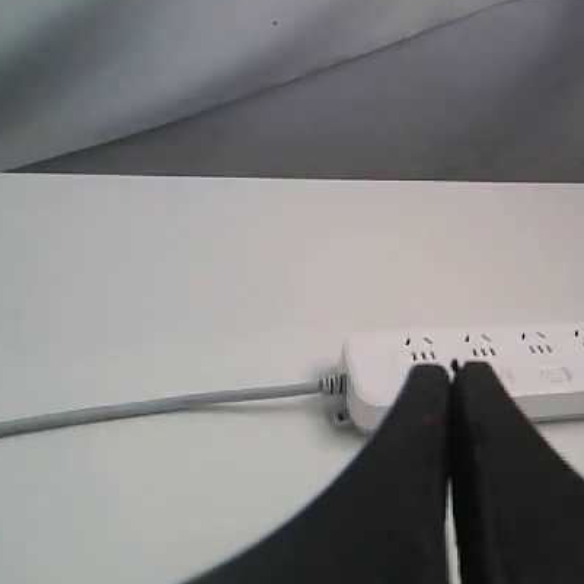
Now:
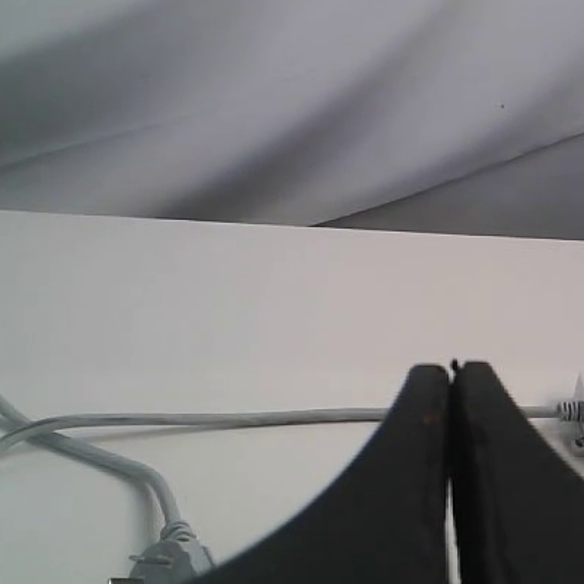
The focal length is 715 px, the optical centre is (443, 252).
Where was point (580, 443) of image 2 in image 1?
[342, 417]
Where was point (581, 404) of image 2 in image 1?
[343, 376]
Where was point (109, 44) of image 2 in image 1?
out of view
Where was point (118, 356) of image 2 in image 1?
out of view
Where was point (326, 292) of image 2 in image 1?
[63, 259]
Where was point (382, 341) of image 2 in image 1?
[130, 318]
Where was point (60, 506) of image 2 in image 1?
out of view
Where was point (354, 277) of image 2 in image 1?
[99, 238]
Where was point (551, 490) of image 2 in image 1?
on the gripper
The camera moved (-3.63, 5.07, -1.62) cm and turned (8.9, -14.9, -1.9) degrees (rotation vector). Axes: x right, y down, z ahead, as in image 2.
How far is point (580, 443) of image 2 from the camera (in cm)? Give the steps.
In image 1: (342, 417)
Lens distortion: small
Without the rotation = (342, 417) rotated by (-8.9, 14.9, 1.9) degrees = (521, 538)
Disparity in y = 538 − 443 = 95 px
Pixels from centre = 538 − 252 = 286 px
Depth = (focal length × move down − pixels from centre × move ahead) / disparity = (715 × 5.07 − 286 × (-1.62)) / 95 = (3625.05 − (-463.32)) / 95 = 4088.37 / 95 = 43.0 cm
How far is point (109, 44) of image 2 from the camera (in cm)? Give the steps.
In image 1: out of view, so can't triangulate
Depth by eye ≈ 76.0 cm
